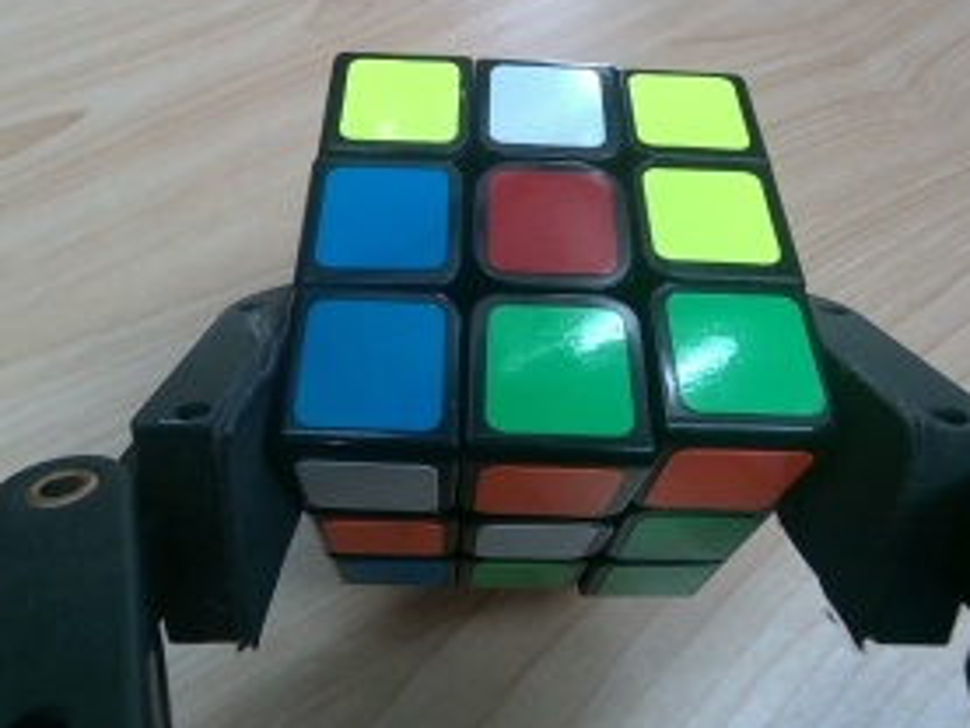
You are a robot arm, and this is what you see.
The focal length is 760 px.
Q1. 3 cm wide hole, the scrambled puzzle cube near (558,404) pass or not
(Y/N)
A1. N

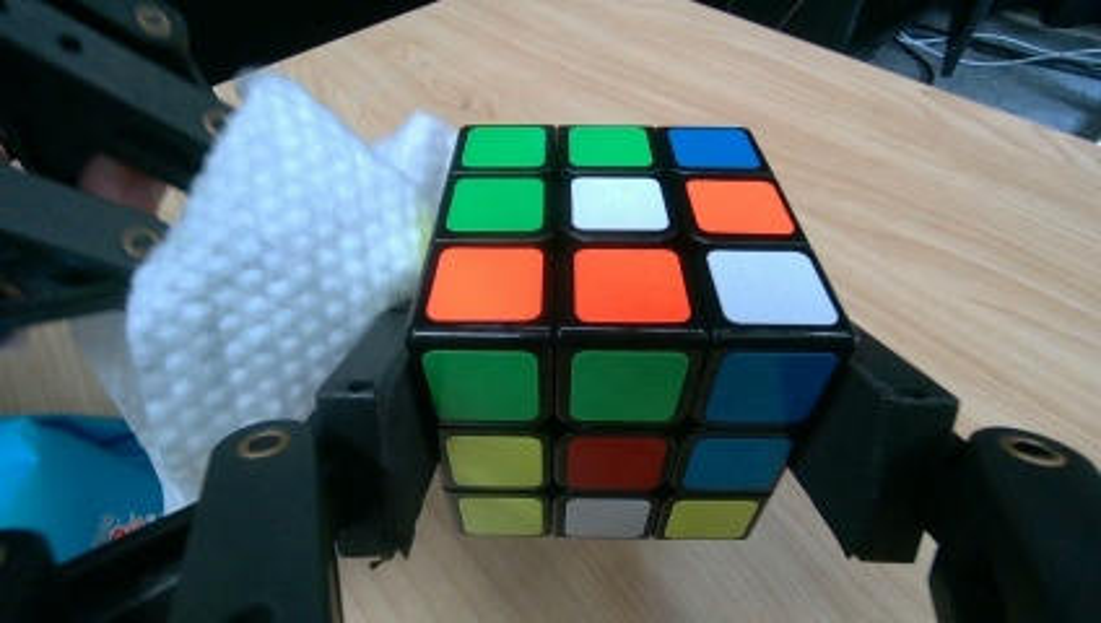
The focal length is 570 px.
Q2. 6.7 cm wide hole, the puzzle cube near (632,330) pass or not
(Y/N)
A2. Y

